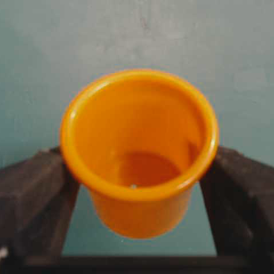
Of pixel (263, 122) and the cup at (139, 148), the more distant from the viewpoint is pixel (263, 122).
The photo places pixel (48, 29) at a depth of 29.9 cm.
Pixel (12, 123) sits 25.4 cm from the camera.
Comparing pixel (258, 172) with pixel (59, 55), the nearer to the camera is pixel (258, 172).
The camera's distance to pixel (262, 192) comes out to 8.6 cm.
